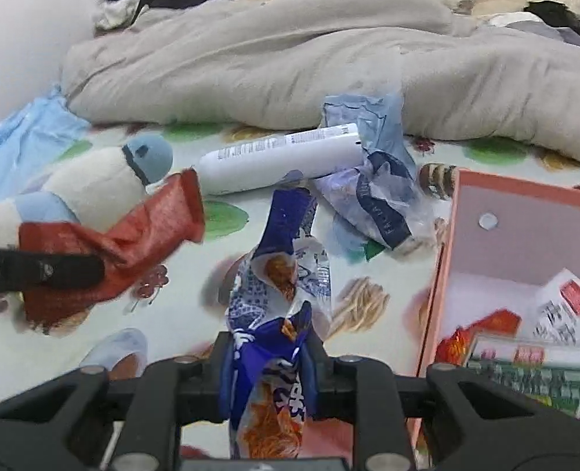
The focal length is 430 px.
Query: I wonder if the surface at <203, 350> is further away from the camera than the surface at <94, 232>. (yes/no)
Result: Yes.
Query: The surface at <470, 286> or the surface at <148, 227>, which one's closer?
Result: surface at <148, 227>
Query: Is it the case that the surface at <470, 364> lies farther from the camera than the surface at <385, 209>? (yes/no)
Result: No.
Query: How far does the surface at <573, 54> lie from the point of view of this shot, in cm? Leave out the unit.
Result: 65.3
